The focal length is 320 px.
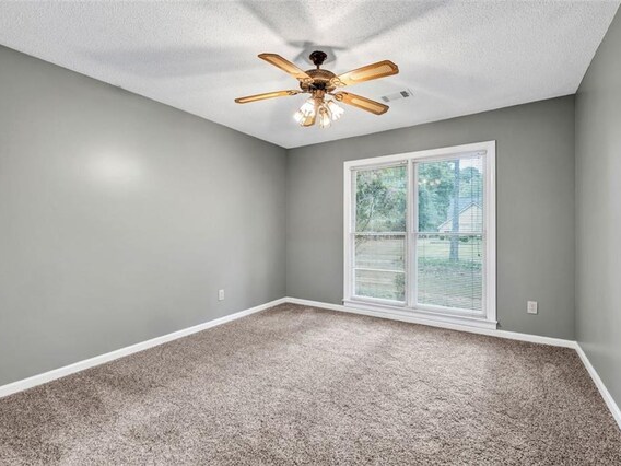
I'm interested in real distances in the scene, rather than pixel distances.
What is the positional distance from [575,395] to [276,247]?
3.84m

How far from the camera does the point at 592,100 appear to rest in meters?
2.46

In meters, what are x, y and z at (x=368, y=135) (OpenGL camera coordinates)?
(0.83, 1.38, -4.42)

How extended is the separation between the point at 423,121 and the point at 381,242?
167cm

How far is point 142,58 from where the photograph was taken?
2544mm

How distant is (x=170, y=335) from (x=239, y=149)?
248cm

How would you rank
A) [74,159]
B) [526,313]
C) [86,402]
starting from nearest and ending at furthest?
[86,402]
[74,159]
[526,313]

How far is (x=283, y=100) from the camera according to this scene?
330 cm

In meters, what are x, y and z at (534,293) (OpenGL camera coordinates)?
(2.39, -0.65, -3.28)

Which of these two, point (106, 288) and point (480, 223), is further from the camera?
point (480, 223)

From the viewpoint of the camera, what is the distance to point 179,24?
6.94ft

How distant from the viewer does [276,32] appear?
215 centimetres

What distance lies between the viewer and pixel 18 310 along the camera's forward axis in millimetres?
2447

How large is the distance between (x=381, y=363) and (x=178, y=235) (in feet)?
8.33

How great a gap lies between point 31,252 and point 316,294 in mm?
3386

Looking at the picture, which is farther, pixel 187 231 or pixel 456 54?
pixel 187 231

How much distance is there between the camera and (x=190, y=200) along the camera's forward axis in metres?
3.73

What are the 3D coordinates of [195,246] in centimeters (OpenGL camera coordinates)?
(-136, -16, -380)

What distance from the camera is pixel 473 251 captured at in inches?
146

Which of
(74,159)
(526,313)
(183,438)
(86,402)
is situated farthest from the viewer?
(526,313)

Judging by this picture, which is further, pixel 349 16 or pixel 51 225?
pixel 51 225

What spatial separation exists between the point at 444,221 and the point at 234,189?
2761mm

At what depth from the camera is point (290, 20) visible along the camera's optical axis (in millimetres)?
2022
